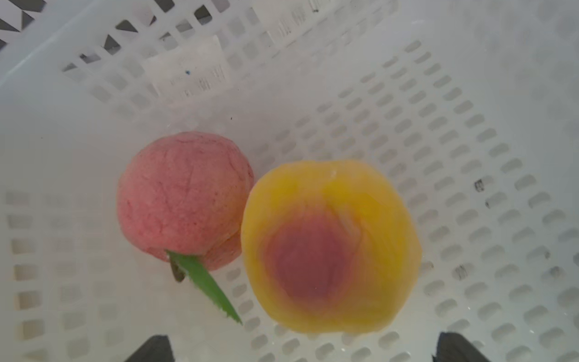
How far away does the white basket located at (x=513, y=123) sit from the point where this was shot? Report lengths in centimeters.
Approximately 17.0 centimetres
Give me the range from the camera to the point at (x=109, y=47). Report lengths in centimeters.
Approximately 14.3 centimetres
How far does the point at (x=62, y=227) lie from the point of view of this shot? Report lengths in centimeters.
Approximately 14.2 centimetres
